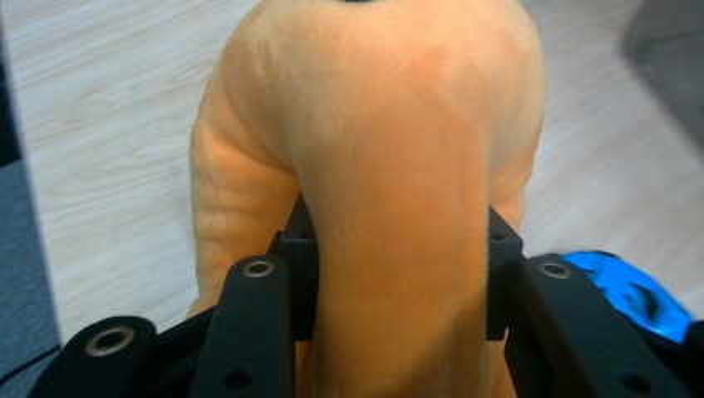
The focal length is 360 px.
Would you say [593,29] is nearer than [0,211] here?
Yes

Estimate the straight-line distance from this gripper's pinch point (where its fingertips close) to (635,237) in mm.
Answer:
171

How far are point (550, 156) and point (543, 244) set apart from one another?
5.9cm

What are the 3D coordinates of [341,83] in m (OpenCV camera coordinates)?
(-0.002, -0.023, 0.072)

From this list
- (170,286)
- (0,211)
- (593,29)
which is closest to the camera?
(170,286)

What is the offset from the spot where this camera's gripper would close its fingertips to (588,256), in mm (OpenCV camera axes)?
(109, 21, 66)

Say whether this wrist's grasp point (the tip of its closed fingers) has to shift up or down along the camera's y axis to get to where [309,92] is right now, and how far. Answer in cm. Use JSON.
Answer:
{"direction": "up", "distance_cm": 3.0}

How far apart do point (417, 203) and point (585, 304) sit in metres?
0.034

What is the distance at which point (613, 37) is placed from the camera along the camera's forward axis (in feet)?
0.850

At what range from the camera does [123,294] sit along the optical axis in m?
0.201

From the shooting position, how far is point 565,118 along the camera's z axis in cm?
23.2

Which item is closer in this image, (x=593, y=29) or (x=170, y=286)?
(x=170, y=286)

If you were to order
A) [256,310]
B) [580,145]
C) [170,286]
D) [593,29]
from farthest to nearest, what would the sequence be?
[593,29] → [580,145] → [170,286] → [256,310]

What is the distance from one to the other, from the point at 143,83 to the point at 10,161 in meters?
1.248

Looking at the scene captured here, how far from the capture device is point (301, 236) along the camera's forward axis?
82 millimetres

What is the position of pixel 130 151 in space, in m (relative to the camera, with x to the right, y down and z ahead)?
(-0.149, -0.032, 0.241)

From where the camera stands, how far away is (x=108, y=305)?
19.9 cm

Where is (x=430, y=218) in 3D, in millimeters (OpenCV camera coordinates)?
(15, 4, 68)

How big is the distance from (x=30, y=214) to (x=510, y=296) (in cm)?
136.1

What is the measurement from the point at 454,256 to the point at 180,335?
53mm

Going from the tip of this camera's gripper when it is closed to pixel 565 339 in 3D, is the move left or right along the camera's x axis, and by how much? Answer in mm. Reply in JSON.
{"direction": "right", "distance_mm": 23}

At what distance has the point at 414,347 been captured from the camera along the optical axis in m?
0.068

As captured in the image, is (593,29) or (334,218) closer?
(334,218)

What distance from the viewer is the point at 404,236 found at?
0.068 meters

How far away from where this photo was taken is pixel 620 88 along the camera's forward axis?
0.788ft

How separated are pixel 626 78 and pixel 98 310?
36.0 centimetres

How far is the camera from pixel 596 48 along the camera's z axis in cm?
25.5
